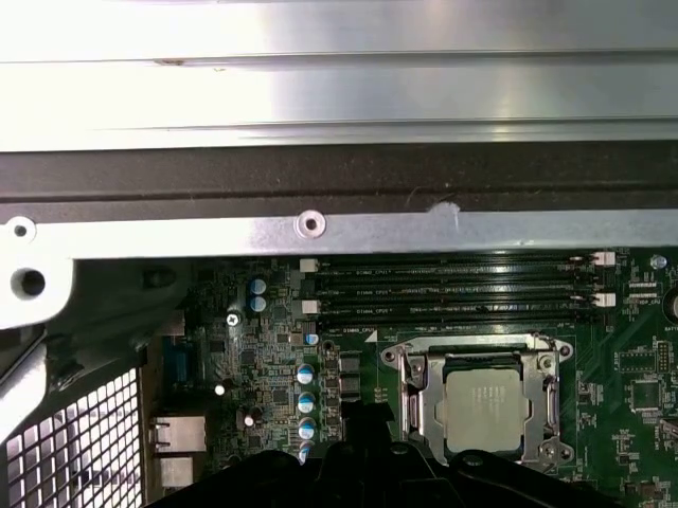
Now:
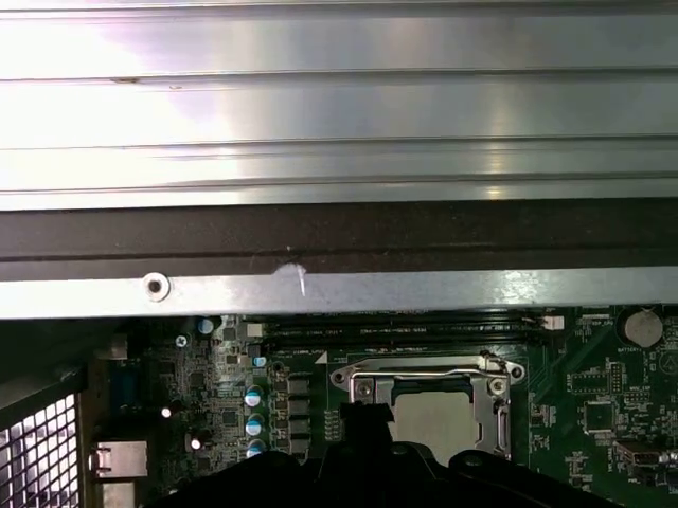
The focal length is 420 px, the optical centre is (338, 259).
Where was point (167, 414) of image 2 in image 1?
[221, 391]
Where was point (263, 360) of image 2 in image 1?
[315, 338]
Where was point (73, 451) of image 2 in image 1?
[136, 424]
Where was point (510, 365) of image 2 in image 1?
[558, 343]
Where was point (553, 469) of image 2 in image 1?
[600, 447]
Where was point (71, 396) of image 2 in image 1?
[133, 370]
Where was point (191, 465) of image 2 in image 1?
[241, 443]
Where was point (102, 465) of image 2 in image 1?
[161, 439]
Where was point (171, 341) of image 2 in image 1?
[221, 320]
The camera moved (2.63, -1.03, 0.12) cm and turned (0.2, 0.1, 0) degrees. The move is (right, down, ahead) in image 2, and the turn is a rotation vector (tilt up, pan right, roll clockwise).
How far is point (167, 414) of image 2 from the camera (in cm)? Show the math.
Match in image 1: (221, 391)
Lens distortion: small
With the camera's turn undone = (221, 391) rotated by (-0.2, -0.1, 0) degrees = (220, 393)
Parallax in x = 220 - 167 = 53 px
Pixels from centre = 220 - 338 = -118 px
Depth = (focal length * move right - pixels from centre * move ahead) / parallax = (420 * 2.63 - (-118) * 0.12) / 53 = (1104.6 - (-14.16)) / 53 = 1118.76 / 53 = 21.1 cm
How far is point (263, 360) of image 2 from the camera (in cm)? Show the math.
Match in image 1: (315, 338)
Lens distortion: small
With the camera's turn undone = (315, 338) rotated by (-0.2, -0.1, 0) degrees = (314, 340)
Parallax in x = 314 - 263 = 51 px
Pixels from centre = 314 - 338 = -24 px
Depth = (focal length * move right - pixels from centre * move ahead) / parallax = (420 * 2.63 - (-24) * 0.12) / 51 = (1104.6 - (-2.88)) / 51 = 1107.48 / 51 = 21.7 cm
